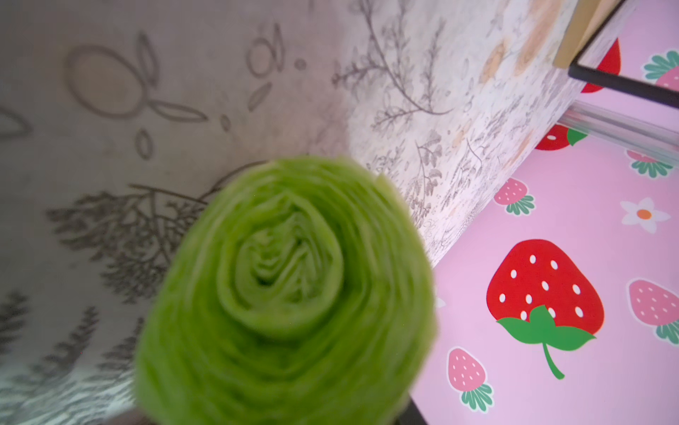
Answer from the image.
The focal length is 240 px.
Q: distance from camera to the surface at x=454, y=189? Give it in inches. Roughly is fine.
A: Around 8 inches.
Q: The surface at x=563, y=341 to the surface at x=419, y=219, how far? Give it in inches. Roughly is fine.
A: Around 16 inches.
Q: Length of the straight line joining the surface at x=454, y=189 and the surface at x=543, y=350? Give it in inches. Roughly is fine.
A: Around 15 inches.
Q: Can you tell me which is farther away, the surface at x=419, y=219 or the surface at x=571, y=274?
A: The surface at x=571, y=274.
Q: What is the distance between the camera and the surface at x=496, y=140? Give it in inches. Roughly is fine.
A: Around 8 inches.
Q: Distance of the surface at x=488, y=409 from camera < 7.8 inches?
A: No.
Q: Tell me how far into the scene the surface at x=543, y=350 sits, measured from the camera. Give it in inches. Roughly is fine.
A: Around 15 inches.
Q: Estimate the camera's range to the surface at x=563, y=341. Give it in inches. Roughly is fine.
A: Around 15 inches.
